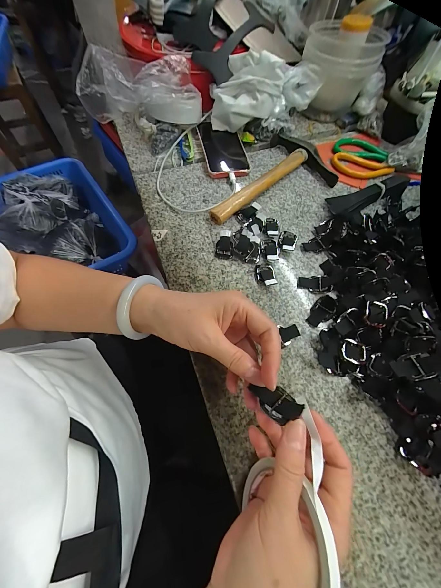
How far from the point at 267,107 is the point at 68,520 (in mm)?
582

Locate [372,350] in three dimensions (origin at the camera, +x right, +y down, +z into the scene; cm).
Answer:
(17.2, 6.4, 26.3)

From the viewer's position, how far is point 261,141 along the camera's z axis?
44.8cm

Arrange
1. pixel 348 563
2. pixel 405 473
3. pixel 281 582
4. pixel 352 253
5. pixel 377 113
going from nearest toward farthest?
1. pixel 281 582
2. pixel 348 563
3. pixel 405 473
4. pixel 352 253
5. pixel 377 113

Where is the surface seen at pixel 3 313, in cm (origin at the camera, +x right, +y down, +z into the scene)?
(-22.3, 2.0, 24.1)

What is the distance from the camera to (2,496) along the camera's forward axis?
0.154m

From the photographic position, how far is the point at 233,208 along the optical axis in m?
0.349

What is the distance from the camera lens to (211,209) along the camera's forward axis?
350 millimetres

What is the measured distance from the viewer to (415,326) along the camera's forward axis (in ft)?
0.805

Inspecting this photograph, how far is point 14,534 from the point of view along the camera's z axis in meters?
0.155

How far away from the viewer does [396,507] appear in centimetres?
21.5

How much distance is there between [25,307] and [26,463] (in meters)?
0.155

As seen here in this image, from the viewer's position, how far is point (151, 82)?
1.194 ft

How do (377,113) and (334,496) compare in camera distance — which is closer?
(334,496)

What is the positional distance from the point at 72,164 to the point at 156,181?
509mm

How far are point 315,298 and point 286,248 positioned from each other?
0.264 feet

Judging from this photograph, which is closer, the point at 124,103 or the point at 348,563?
the point at 348,563

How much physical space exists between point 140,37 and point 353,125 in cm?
47.0

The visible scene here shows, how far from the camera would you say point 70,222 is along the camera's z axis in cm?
57.9

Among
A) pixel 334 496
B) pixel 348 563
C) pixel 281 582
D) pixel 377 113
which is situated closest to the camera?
pixel 281 582

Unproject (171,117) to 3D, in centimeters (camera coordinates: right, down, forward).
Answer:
(-8.2, -29.9, 39.6)

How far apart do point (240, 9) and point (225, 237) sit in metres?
0.486

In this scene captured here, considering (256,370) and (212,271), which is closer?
(256,370)
